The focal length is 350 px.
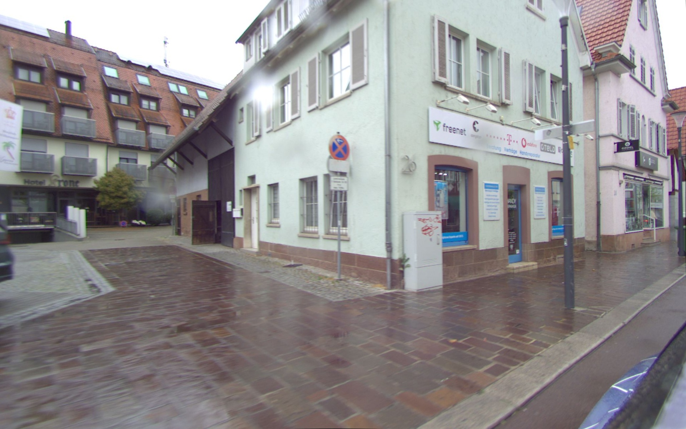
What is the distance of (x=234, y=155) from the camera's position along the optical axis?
14.3m

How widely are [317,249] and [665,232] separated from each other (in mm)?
20306

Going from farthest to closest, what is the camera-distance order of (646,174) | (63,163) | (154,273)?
(63,163)
(646,174)
(154,273)

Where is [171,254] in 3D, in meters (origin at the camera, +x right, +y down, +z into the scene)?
(-5.79, 1.46, 12.32)

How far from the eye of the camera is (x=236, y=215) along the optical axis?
45.5ft

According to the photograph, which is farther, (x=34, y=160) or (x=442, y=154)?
(x=34, y=160)

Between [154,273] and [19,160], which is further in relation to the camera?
[19,160]

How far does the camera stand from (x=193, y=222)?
15901mm

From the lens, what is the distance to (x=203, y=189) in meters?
18.1

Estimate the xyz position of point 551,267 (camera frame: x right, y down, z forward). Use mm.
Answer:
(6061, 1551, 10093)

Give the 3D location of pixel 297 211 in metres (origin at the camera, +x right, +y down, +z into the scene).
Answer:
(-1.17, 0.03, 10.12)

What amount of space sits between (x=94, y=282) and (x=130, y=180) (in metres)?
23.5

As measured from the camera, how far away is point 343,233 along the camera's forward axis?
8482mm

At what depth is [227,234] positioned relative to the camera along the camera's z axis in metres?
15.2

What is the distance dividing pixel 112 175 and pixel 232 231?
18.8 metres

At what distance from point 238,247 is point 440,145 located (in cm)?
934

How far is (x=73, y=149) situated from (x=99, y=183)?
3.56 m

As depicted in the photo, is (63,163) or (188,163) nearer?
(188,163)

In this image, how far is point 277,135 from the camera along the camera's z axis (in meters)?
11.1

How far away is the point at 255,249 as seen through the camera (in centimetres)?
1247

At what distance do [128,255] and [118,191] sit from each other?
707 inches

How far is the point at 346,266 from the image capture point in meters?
8.21

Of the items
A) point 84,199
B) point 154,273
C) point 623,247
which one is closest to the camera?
point 154,273
